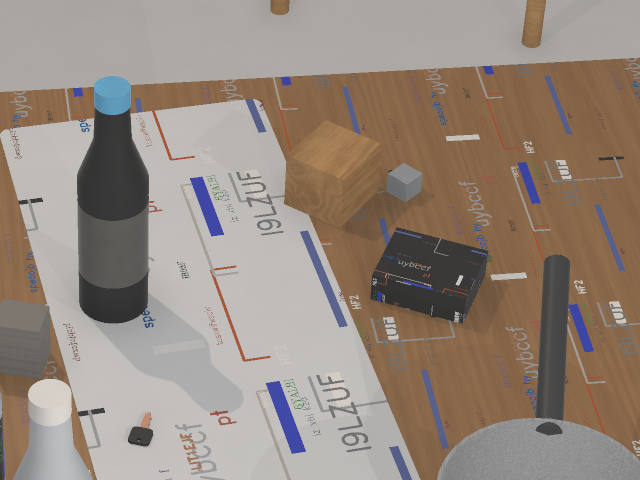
Could you estimate how far the key at [141, 432] is from the camera? A rough figure will do. 2.0 meters
Checking: how far is pixel [109, 148] from my camera right now? A rough figure will do. 2.0 meters
What's the depth of the cube at [404, 182] in this frame? A rough figure will do. 2.2 meters
Need to know how much deeper pixel [302, 32] is than the block at [24, 338]. A rough figure will do. 1.6 meters
